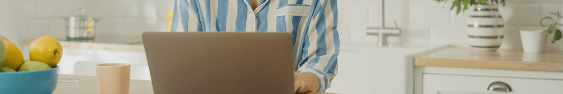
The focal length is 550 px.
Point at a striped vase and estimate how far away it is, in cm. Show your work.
Position in the image: (485, 27)
Edges: (485, 5), (485, 49)
Size in the image = 49 − 5 = 44 px
Physical size ≈ 19.7 cm
Distance from the camera = focal length × physical size / size in the image = 550 × 19.7 / 44 = 246.2 cm
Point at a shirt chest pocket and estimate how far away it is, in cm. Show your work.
Position in the image: (293, 10)
Edges: (276, 11), (310, 9)
Size in the image = √((310 − 276)² + (11 − 9)²) = 34 px
Physical size ≈ 11.4 cm
Distance from the camera = focal length × physical size / size in the image = 550 × 11.4 / 34 = 184.4 cm
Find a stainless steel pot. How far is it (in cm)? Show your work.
Position in the image: (80, 28)
Edges: (66, 30), (95, 26)
Size in the image = √((95 − 66)² + (30 − 26)²) = 29 px
Physical size ≈ 16.0 cm
Distance from the camera = focal length × physical size / size in the image = 550 × 16.0 / 29 = 303.4 cm
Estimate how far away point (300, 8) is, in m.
1.813
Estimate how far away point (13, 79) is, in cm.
134.7
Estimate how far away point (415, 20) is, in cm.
279.3
